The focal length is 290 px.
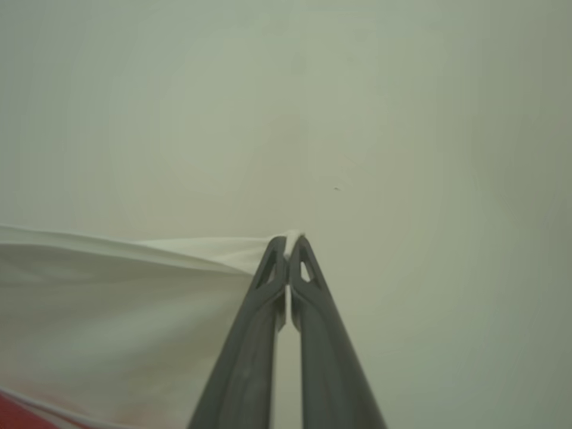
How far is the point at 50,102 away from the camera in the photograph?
465mm

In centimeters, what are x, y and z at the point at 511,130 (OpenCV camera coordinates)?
(32.0, -11.9, 39.9)

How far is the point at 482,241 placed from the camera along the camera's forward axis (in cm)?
38.5

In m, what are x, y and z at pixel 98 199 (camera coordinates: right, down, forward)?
(-0.285, -0.022, 0.458)

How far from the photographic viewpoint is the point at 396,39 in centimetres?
44.6

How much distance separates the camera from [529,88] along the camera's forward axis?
40.0 centimetres

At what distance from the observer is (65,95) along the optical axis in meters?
0.465

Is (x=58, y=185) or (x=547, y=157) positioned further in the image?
(x=58, y=185)

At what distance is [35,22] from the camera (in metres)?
0.475

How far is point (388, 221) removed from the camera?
1.342 feet

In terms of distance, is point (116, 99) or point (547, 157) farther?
point (116, 99)

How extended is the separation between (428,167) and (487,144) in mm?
89

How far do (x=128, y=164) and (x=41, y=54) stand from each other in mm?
222

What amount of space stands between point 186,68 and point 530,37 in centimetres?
51.1

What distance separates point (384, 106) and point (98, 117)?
1.415ft

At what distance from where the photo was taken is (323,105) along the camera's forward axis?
452 mm

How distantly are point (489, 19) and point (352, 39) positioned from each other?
20.2 cm

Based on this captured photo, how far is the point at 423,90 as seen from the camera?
428 mm

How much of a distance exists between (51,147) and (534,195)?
711mm

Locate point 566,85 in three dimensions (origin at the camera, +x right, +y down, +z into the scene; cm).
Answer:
(39.8, -18.5, 39.2)

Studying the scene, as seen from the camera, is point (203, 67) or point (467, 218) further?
point (203, 67)
